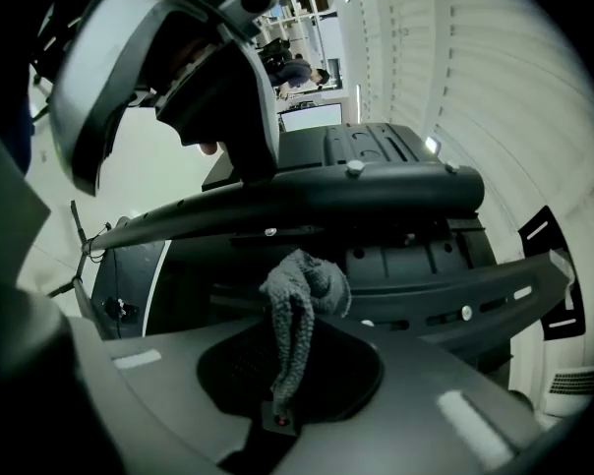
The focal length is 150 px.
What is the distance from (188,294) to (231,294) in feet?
0.29

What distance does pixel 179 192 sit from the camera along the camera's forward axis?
1.21m

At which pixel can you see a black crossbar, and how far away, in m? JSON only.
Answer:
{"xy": [305, 206], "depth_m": 0.114}

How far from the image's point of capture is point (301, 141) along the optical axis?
16.61 inches

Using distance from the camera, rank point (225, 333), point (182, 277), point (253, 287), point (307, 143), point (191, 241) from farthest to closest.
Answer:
1. point (307, 143)
2. point (191, 241)
3. point (182, 277)
4. point (253, 287)
5. point (225, 333)

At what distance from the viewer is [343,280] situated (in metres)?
0.11

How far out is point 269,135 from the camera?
0.07 m

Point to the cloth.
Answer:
(301, 293)

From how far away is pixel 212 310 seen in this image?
18.1 centimetres

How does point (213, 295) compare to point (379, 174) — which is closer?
point (379, 174)

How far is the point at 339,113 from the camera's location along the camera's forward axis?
177.0cm

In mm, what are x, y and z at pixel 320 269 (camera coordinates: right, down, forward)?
(17, 24, 108)

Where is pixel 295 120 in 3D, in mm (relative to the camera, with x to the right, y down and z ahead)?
(-19, -1773, 1900)

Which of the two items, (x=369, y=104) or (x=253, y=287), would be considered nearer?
(x=253, y=287)

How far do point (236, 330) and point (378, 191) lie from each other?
0.425ft

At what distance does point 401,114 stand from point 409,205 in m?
3.41

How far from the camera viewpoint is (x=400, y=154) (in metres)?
0.18

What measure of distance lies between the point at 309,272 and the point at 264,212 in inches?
2.38

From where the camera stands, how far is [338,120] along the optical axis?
1.87m
